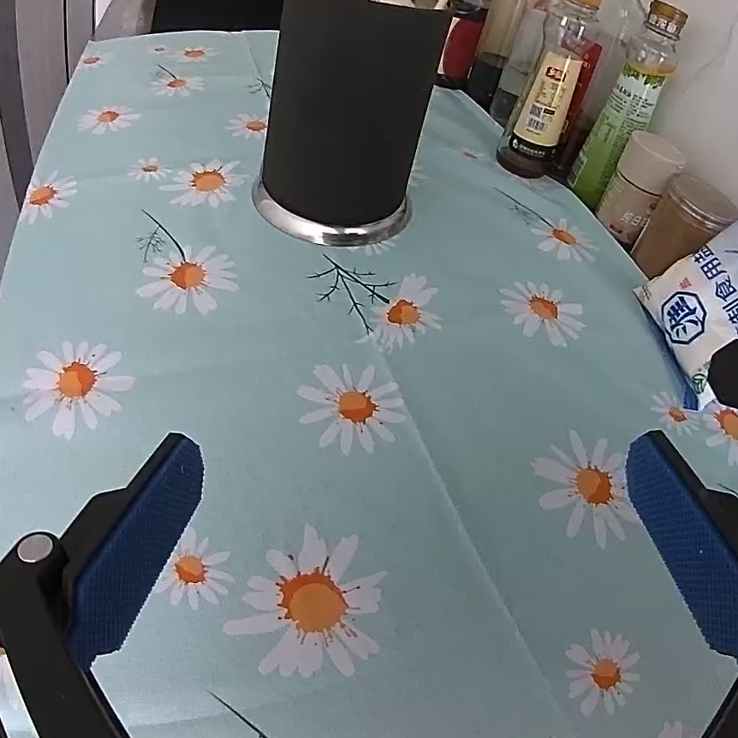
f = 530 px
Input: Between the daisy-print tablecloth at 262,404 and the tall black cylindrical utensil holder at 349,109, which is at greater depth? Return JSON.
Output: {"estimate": "tall black cylindrical utensil holder"}
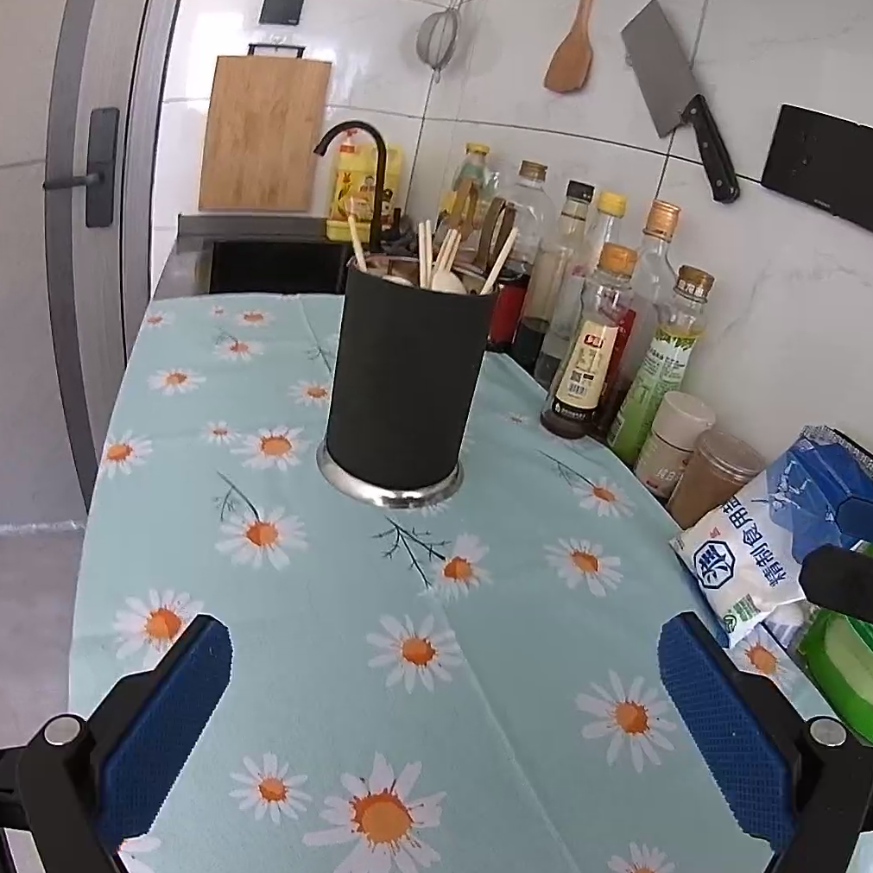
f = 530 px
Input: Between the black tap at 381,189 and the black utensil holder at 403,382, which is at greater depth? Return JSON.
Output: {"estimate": "black tap"}
